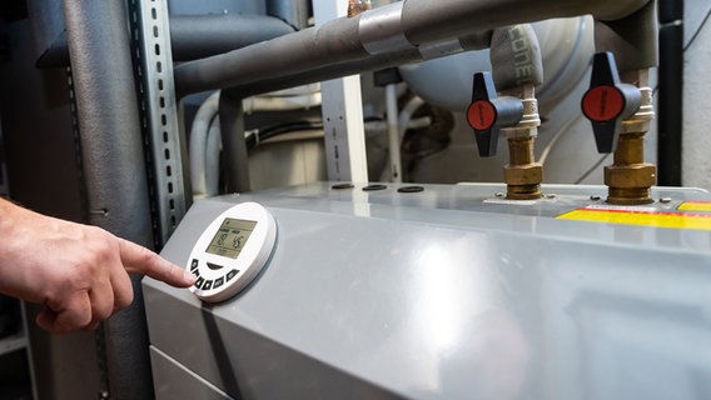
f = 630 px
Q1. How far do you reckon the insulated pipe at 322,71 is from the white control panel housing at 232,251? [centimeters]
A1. Around 30.7 cm, point to point.

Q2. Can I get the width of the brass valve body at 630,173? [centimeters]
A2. It measures about 5.2 cm.

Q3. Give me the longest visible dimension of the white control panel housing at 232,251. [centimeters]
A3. I'd guess 12.1 cm.

